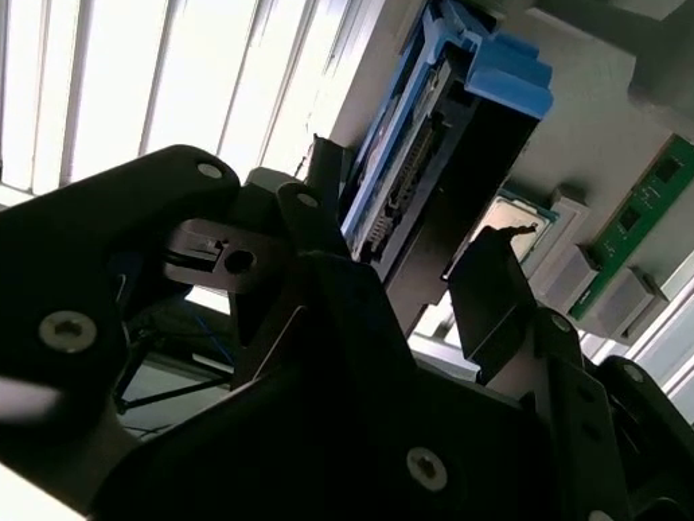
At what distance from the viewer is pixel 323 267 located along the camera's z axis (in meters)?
0.091

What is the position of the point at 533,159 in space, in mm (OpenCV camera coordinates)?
(94, -51, 263)

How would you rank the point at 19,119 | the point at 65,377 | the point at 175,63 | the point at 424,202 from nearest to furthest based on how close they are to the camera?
the point at 65,377, the point at 424,202, the point at 175,63, the point at 19,119

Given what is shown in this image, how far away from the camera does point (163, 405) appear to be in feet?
4.041

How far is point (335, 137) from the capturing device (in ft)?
0.877

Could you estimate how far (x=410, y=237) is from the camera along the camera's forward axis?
0.127 meters

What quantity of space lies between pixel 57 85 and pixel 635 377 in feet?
0.945

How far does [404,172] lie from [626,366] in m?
0.065

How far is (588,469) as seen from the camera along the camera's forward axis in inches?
2.95

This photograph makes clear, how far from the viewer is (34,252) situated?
0.233 ft

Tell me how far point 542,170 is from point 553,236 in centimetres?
3.6

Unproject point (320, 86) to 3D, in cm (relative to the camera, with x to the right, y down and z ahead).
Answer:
(-1.3, -8.6, 26.2)

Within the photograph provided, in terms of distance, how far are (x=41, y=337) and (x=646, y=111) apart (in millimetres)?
128

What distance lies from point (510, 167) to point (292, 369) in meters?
0.067

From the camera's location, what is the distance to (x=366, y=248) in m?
0.132

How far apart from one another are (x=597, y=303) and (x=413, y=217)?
223 millimetres

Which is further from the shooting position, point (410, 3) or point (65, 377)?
point (410, 3)

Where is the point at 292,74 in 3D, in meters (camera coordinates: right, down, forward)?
(-0.027, -0.091, 0.260)

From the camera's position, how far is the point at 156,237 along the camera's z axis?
0.298 feet

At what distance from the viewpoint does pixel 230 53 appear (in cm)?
25.7

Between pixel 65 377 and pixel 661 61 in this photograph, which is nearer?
pixel 65 377

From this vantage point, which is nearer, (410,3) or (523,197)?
(410,3)

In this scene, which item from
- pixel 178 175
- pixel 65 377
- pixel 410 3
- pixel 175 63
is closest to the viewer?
pixel 65 377
